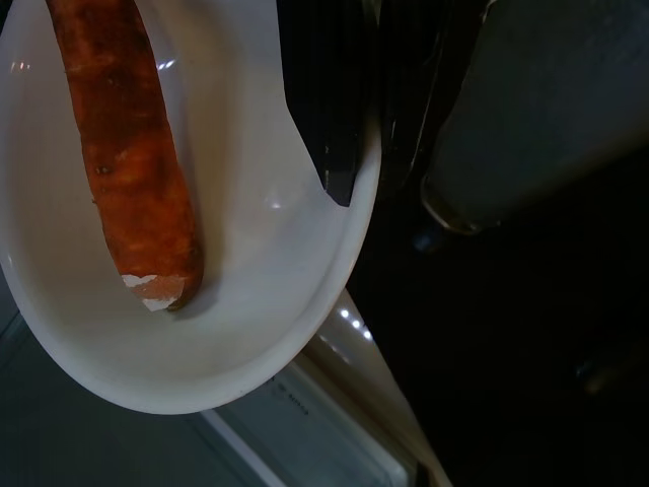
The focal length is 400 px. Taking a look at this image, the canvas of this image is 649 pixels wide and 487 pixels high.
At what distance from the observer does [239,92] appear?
5.57 inches

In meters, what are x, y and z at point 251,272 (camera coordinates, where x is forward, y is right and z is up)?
(0.138, -0.025, -0.007)

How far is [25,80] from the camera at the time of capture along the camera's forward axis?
5.74 inches

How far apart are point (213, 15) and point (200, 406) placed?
0.418 ft

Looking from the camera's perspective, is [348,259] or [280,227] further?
[280,227]

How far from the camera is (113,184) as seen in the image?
0.412 feet

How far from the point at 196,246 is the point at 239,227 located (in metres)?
0.017

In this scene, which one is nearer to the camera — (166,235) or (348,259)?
(348,259)

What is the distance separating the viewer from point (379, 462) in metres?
0.528

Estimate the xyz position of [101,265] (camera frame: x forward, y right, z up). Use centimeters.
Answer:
(15.4, -8.6, -0.6)

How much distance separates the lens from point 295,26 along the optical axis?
6.2cm

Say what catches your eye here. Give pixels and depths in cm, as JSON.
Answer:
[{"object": "orange carrot", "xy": [127, 152], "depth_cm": 12.5}]

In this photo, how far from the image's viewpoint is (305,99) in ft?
0.228

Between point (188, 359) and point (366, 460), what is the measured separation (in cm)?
47.6

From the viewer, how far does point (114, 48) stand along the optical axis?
12.1 cm

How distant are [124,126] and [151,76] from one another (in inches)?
0.79

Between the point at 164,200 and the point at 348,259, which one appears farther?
the point at 164,200

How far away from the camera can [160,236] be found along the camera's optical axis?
0.430ft
